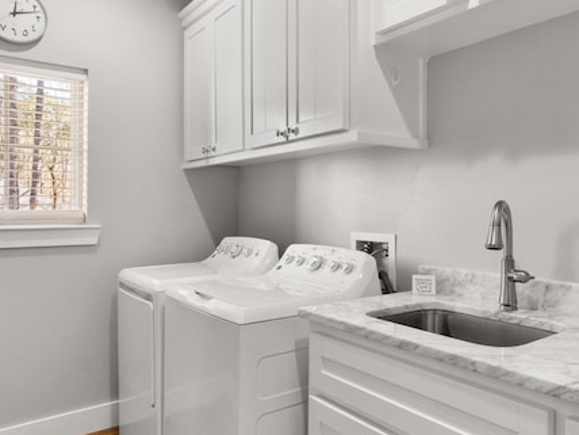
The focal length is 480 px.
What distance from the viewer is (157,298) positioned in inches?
83.9

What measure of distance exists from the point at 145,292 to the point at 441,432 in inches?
60.4

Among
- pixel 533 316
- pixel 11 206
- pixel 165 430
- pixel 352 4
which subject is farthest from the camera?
pixel 11 206

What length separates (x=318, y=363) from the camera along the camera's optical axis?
1.53 meters

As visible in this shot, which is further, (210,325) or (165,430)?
(165,430)

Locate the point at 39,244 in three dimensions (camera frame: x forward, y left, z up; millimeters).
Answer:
(2617, 1293, -139)

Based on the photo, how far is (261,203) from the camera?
303 centimetres

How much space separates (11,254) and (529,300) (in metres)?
2.44

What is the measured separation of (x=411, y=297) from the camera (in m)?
1.75

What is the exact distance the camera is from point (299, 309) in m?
1.54

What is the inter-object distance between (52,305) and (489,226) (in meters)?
2.28

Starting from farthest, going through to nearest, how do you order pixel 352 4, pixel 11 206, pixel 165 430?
pixel 11 206
pixel 165 430
pixel 352 4

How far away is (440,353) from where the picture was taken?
3.54ft

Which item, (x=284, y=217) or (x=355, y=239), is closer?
(x=355, y=239)

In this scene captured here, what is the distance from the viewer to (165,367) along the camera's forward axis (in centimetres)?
207

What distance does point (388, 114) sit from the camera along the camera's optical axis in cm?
180

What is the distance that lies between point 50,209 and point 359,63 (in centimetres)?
189

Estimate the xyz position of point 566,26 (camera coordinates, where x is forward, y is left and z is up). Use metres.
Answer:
(1.43, -0.87, 0.60)

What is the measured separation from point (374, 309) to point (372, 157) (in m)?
0.84

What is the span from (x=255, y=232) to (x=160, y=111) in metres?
0.94

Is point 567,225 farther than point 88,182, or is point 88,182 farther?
point 88,182

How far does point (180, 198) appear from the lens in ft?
10.0

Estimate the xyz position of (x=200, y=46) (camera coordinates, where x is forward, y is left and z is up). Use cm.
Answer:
(281, 51, 99)
